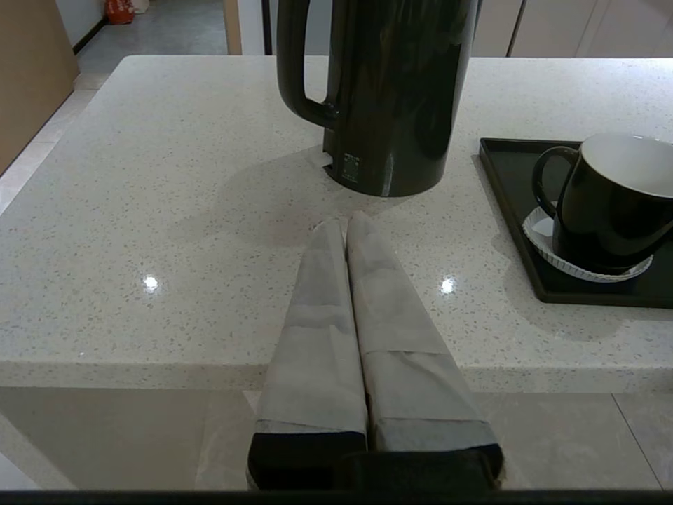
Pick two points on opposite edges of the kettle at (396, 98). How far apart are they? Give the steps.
Physical size ≈ 17.2 cm
Opposite edges: (281, 98), (460, 98)
Size in the image = 460 − 281 = 179 px
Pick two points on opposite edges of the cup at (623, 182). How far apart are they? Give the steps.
Physical size ≈ 10.7 cm
Opposite edges: (607, 133), (649, 257)
Size in the image = √((649 − 607)² + (257 − 133)²) = 131 px
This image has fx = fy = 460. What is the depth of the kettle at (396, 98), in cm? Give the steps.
Distance = focal length × physical size / size in the image = 460 × 17.2 / 179 = 44.2 cm
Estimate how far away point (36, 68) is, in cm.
242.2
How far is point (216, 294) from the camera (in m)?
0.385
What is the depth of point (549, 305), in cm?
38.0
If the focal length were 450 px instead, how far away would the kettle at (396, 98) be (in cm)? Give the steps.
Distance = focal length × physical size / size in the image = 450 × 17.2 / 179 = 43.2 cm
